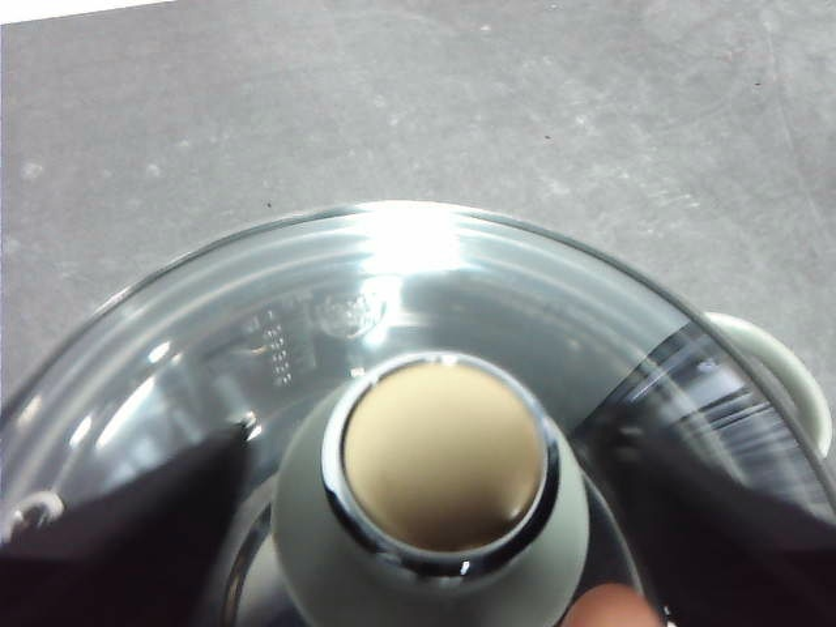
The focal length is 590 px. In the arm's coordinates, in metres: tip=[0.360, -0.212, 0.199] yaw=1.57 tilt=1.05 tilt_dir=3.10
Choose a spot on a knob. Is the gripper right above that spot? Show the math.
Knob: pixel (442, 456)
Going straight down, the gripper lands at: (432, 456)
Error right in the picture ≈ 0.001 m
Error up in the picture ≈ -0.007 m
Picture right, in the arm's axes = (cos(yaw), sin(yaw)) = (cos(1.57), sin(1.57)) = (0.001, 1.000)
Picture up, in the arm's axes = (-sin(yaw), cos(yaw)) = (-1.000, 0.001)
Move = error right × picture right + error up × picture up = 0.001 × (0.001, 1.000) + (-0.007) × (-1.000, 0.001) = (0.007, 0.001) m
New position = tip + move = (0.360, -0.212) + (0.007, 0.001) = (0.367, -0.211) m
Distance to move = √(0.007² + 0.001²) = 0.007 m
Lined up (within 0.02 m)? 0.007 < 0.02, so yes
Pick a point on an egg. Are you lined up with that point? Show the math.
Egg: pixel (613, 606)
Going straight down, the gripper lands at: (432, 456)
Error right in the picture ≈ 0.069 m
Error up in the picture ≈ -0.003 m
Picture right, in the arm's axes = (cos(yaw), sin(yaw)) = (cos(1.57), sin(1.57)) = (0.001, 1.000)
Picture up, in the arm's axes = (-sin(yaw), cos(yaw)) = (-1.000, 0.001)
Move = error right × picture right + error up × picture up = 0.069 × (0.001, 1.000) + (-0.003) × (-1.000, 0.001) = (0.003, 0.069) m
New position = tip + move = (0.360, -0.212) + (0.003, 0.069) = (0.363, -0.143) m
Distance to move = √(0.003² + 0.069²) = 0.069 m
Lined up (within 0.02 m)? 0.069 ≥ 0.02, so no
